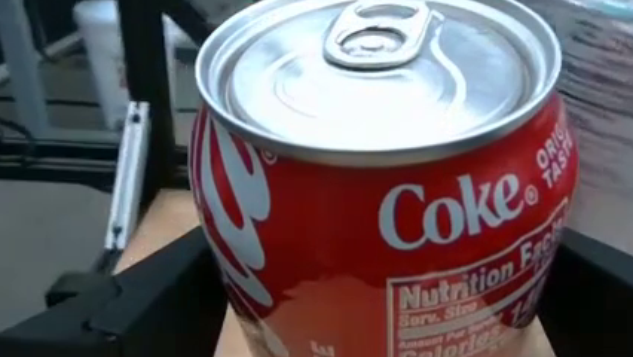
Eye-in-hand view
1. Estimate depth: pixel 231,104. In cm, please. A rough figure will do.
7 centimeters.
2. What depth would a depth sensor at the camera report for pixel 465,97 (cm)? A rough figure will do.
7 centimeters.
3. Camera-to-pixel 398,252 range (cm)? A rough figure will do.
7 centimeters.
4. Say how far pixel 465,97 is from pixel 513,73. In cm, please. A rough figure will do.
1 centimeter.
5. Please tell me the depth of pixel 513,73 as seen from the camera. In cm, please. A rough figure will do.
7 centimeters.
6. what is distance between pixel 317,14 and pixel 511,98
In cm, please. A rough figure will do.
4 centimeters.
